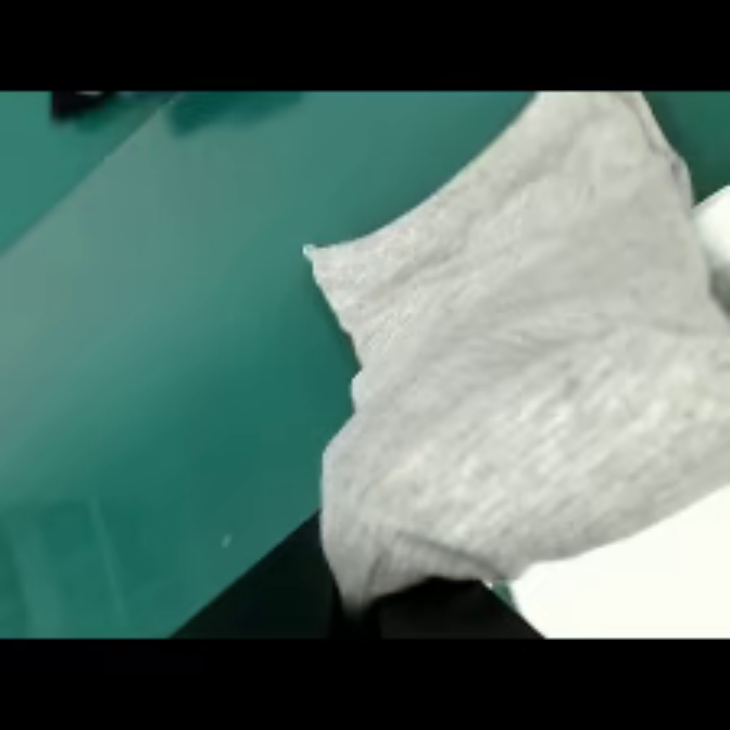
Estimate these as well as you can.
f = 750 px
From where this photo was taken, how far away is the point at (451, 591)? 0.119 metres
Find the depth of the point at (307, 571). 0.126 metres
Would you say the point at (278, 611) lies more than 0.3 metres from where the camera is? no
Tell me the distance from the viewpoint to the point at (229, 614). 0.111 metres
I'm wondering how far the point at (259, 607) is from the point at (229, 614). 0.004 metres
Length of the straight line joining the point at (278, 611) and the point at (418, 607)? 0.023 metres
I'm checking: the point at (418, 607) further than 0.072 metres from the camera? yes
